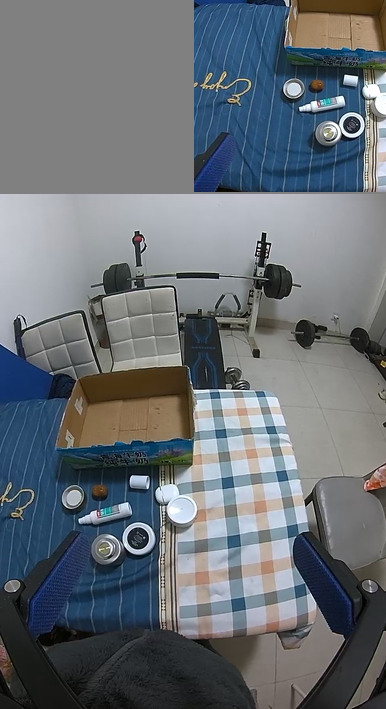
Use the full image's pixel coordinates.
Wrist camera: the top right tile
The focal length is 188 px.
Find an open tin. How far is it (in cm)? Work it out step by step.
Pixel: (293, 88)
Edge pixels: (282, 88), (304, 88)
Apparent size = 304 - 282 = 22 px
Actual size ≈ 6.5 cm
Depth = focal length × actual size / apparent size = 188 × 6.5 / 22 = 55.5 cm
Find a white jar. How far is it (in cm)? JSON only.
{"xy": [384, 105], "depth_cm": 50.1}
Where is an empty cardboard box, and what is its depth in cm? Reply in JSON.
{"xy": [341, 29], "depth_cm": 65.0}
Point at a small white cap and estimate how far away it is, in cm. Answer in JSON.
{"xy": [350, 81], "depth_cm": 54.9}
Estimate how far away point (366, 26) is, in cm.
65.3
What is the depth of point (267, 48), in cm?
61.7
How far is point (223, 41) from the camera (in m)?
0.626
